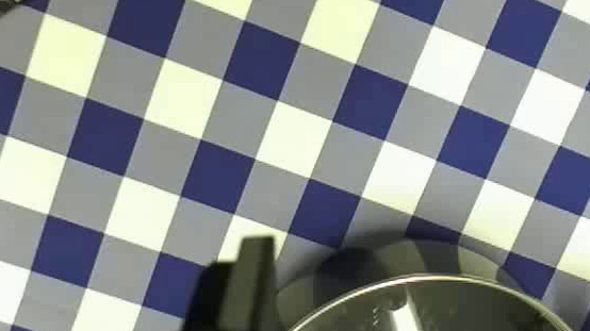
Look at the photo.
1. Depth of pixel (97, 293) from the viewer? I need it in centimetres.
57.0
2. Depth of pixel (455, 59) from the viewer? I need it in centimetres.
53.7
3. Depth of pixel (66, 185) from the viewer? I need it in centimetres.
55.0
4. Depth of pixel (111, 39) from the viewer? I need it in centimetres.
52.1
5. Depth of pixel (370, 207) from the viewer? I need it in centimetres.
56.0
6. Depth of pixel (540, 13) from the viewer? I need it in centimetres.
53.3
